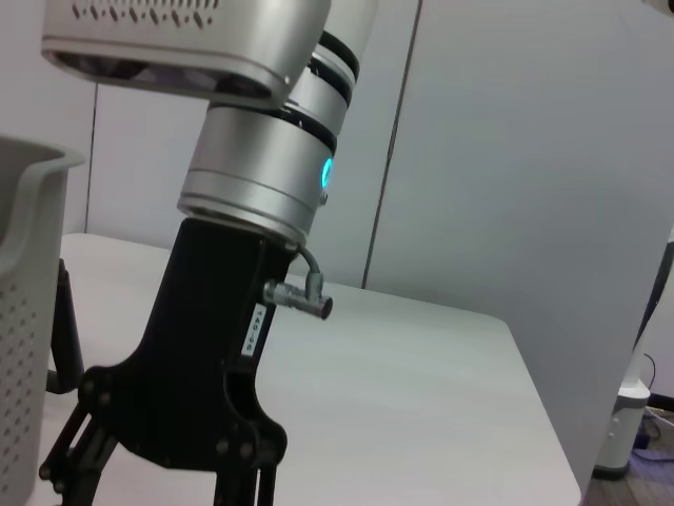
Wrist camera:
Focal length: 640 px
Find the distance between point (376, 280) and the camera. Report lengths in cm. Number only.
86.4
Find the distance between point (393, 71) and the camera. Report lengths in cm. Number only.
80.0
In this image, which is closer: point (448, 268) or point (308, 177)?
point (308, 177)
Say the depth of point (259, 140). Report lengths in cm. Number only.
22.3
